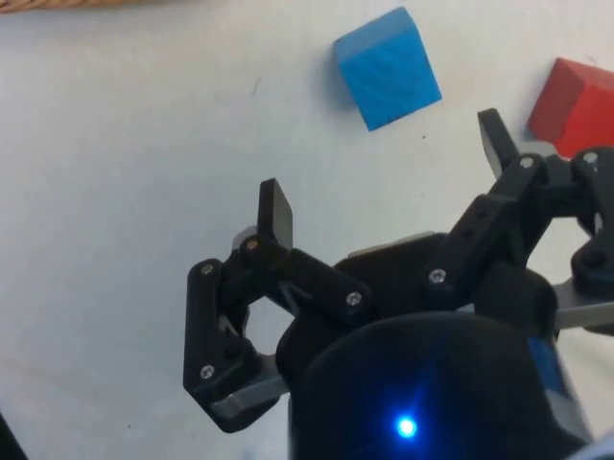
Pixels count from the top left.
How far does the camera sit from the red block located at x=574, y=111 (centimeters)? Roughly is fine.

37

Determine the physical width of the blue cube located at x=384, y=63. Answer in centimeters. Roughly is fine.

5

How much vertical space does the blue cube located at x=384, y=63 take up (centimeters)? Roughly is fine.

5

